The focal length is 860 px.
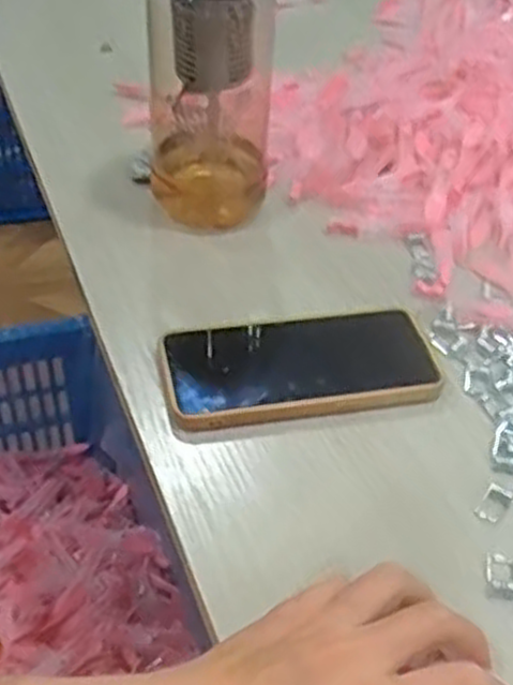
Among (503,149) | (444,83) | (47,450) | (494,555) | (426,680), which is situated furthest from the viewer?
(47,450)

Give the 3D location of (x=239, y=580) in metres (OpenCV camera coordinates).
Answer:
(-0.008, 0.113, 0.401)

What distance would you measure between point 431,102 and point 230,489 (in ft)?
1.400

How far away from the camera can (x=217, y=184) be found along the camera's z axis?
62.6 centimetres

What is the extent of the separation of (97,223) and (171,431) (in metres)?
0.206

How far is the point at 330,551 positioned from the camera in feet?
1.382

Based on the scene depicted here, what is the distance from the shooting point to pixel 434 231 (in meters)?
0.615

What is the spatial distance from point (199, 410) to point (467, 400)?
15.5 centimetres

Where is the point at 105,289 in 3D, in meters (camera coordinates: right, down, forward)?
(-0.094, -0.032, 0.549)

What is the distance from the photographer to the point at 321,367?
505 mm

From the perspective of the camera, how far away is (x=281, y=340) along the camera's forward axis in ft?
1.717

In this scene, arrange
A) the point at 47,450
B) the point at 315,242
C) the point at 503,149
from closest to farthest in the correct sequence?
the point at 315,242, the point at 503,149, the point at 47,450

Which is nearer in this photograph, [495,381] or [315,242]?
[495,381]

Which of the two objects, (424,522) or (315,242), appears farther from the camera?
(315,242)

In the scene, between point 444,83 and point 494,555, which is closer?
point 494,555

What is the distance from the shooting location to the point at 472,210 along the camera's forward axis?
0.629 metres

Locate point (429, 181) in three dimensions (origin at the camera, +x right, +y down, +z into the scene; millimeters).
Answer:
(130, -120, 650)

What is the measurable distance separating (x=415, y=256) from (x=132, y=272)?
194mm

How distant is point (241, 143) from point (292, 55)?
0.784 ft

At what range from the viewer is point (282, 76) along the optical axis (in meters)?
0.772

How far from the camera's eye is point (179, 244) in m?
0.604

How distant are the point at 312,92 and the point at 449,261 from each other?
244 millimetres

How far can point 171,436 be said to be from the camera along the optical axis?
18.00 inches
